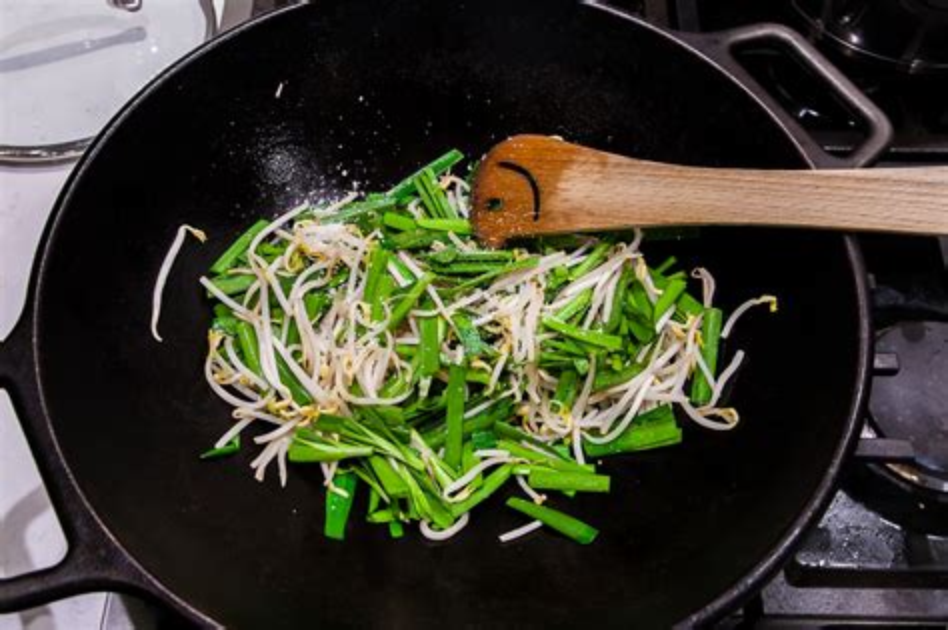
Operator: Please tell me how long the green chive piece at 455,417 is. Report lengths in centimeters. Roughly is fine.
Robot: approximately 5 cm
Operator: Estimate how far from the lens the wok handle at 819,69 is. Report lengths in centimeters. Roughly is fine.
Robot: approximately 69 cm
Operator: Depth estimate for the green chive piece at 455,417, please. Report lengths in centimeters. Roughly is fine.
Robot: approximately 69 cm
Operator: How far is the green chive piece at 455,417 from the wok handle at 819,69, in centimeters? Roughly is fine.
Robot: approximately 24 cm
